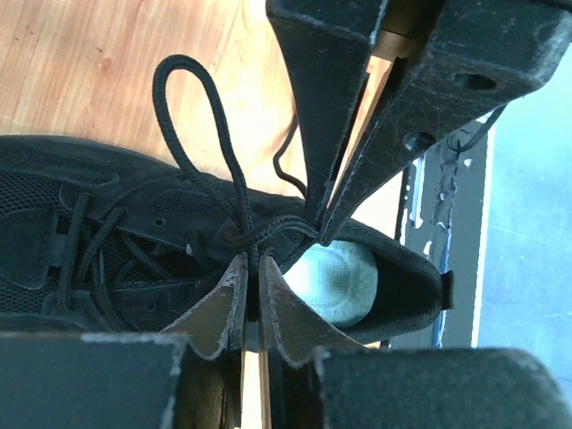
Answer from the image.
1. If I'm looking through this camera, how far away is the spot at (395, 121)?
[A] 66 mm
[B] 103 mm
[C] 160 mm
[B] 103 mm
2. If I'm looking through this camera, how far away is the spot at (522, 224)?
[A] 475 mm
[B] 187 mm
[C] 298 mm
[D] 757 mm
[A] 475 mm
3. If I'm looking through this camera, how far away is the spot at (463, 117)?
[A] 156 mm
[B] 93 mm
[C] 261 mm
[B] 93 mm
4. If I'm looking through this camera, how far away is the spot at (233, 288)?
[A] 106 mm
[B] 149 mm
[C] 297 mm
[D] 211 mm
[A] 106 mm
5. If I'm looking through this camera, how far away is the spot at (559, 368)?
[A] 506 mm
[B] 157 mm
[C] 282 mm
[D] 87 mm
[A] 506 mm
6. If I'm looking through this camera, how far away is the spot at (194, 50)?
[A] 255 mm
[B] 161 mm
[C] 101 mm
[A] 255 mm
